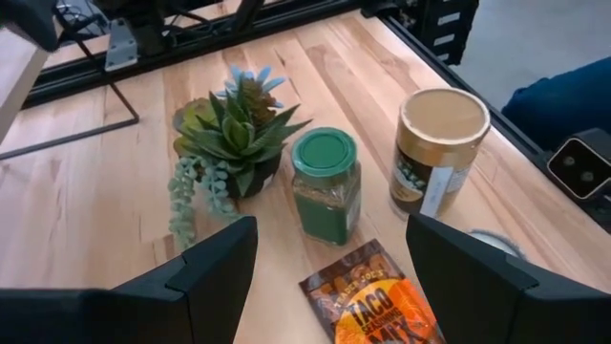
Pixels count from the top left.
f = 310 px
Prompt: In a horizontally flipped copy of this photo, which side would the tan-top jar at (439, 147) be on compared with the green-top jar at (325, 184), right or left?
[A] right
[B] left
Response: [B]

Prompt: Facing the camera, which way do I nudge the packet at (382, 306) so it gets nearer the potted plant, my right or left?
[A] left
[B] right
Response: [B]

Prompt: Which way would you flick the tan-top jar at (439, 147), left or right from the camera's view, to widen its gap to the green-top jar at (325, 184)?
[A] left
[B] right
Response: [B]

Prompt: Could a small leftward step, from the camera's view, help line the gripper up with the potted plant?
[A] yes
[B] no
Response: [A]

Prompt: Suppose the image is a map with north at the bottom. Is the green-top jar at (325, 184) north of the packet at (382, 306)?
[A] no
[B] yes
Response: [A]

